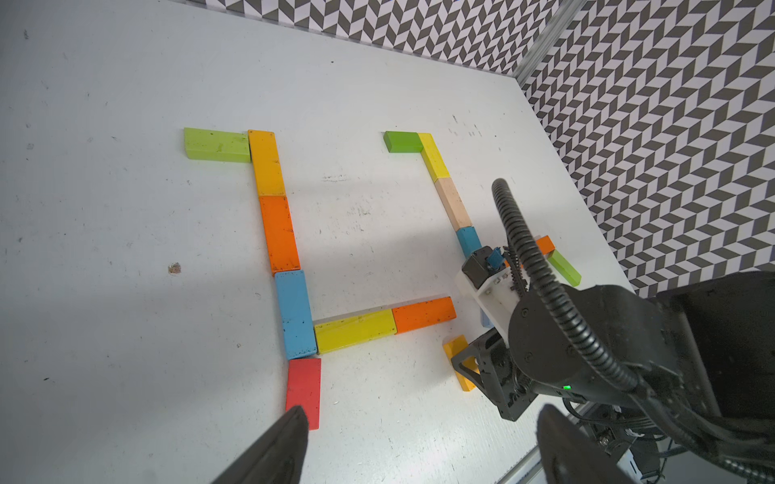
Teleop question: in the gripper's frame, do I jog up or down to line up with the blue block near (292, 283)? In the end effector's frame, pointing straight at the blue block near (292, 283) requires the gripper to move down.
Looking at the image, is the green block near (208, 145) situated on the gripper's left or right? That's left.
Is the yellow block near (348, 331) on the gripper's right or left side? Should be left.
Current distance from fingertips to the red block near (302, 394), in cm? Distance is 20.6 cm.
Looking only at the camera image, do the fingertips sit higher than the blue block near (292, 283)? No.
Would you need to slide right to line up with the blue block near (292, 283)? No.
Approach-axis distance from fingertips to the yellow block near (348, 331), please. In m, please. Roughly 0.170 m.
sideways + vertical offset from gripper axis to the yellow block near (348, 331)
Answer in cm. Move the gripper 6.6 cm left and 11.7 cm down.
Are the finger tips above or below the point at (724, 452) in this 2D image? The finger tips appear above the point at (724, 452) in the 2D image.
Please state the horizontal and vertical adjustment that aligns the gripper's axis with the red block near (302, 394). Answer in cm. The alignment correction needed for the red block near (302, 394) in the gripper's frame is 10.1 cm left and 13.9 cm down.
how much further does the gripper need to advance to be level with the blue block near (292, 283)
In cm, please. 18.6 cm in the pointing direction.
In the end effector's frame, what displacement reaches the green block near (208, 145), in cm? Measured from the fingertips in the gripper frame, the green block near (208, 145) lies 22.8 cm left, 5.5 cm up and 26.7 cm forward.
